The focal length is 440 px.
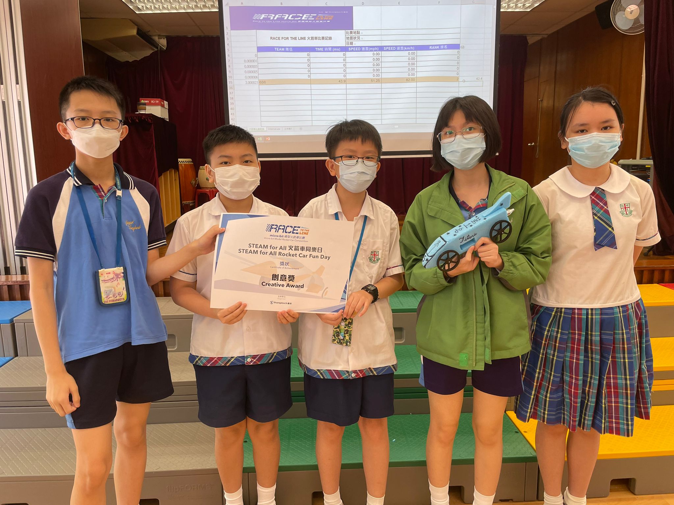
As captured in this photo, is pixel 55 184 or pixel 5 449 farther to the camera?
pixel 5 449

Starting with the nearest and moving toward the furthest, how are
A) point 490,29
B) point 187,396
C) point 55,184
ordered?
1. point 55,184
2. point 187,396
3. point 490,29

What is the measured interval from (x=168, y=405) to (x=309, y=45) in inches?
85.8

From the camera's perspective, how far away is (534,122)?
7.36 m

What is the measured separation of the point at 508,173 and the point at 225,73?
20.3 ft

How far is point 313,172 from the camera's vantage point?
6.52 meters

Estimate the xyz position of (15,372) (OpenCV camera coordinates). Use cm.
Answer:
(-157, 59, 213)

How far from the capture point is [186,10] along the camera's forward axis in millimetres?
5414

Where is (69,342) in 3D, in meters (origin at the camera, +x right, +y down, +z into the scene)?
(-0.75, 0.25, 1.23)

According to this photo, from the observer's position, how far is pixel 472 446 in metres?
1.84

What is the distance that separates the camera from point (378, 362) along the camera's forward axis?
1422 mm

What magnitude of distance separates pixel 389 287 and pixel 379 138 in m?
0.48

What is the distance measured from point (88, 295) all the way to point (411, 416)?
4.95 ft

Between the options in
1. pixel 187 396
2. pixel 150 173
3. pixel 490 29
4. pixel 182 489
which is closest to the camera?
pixel 182 489

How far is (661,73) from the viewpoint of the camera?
11.3ft

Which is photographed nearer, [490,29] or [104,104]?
[104,104]

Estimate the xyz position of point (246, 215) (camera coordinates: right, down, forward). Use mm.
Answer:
(-267, -108, 1280)

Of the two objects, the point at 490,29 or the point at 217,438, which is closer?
the point at 217,438

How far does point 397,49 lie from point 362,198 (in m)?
1.70

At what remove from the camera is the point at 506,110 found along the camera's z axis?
7.02 meters

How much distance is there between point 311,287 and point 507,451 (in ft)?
3.86

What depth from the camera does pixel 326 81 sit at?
2.73 metres

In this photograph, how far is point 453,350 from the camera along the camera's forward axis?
1.34 m
